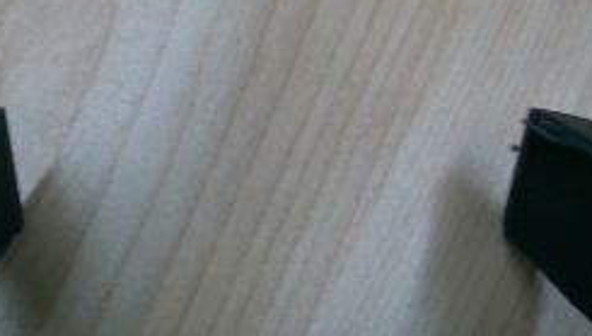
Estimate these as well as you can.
How far is pixel 496,88 away from pixel 250,255? [centimetres] Format: JSON
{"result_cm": 6.1}
How far is pixel 486,107 away from pixel 399,143? [centimetres] Format: JSON
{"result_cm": 2.0}
How far is pixel 455,158 away from pixel 27,88? [centimetres] Format: JSON
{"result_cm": 8.6}
depth from camera for pixel 250,255
[centimetres] Format: JSON
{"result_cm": 9.4}
Need depth of pixel 25,32 from the camera. [centimetres] Format: JSON
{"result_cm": 10.3}
what depth is pixel 496,88 at
[centimetres] Format: JSON
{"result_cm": 11.3}
From the viewpoint of this shot, is pixel 486,107 under 7 cm away? Format: JSON
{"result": false}
